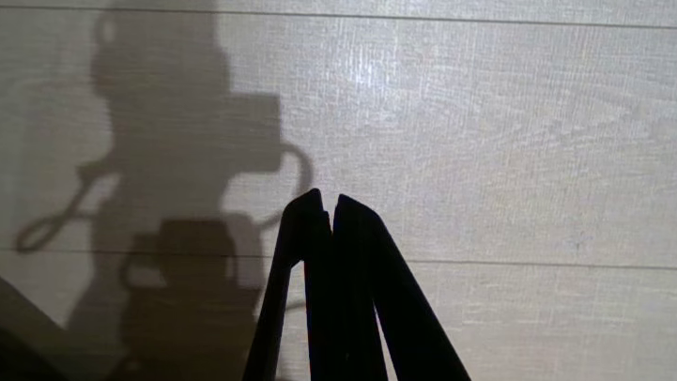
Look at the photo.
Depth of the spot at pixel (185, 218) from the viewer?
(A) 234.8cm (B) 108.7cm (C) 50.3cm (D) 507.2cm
(C) 50.3cm

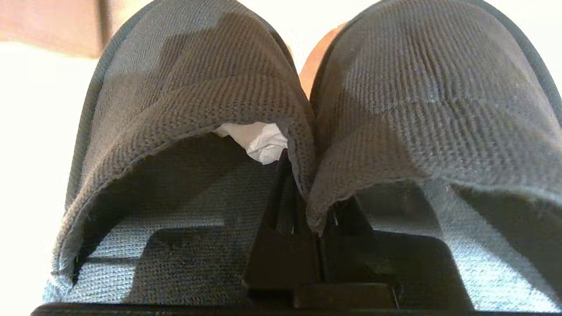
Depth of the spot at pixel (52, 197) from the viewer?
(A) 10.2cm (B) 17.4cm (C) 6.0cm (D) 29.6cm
(D) 29.6cm

